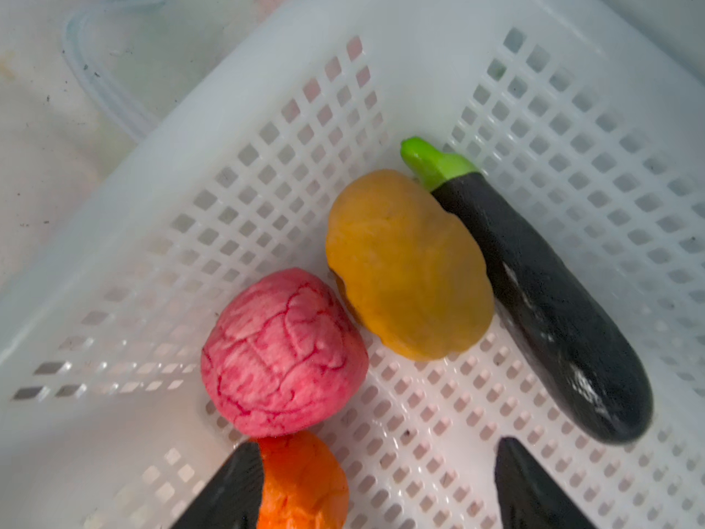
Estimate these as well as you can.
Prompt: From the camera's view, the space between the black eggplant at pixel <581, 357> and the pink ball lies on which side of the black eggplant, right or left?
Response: left

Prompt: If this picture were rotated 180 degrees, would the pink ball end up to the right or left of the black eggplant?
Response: right

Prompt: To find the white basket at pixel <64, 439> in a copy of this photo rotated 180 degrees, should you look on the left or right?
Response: right

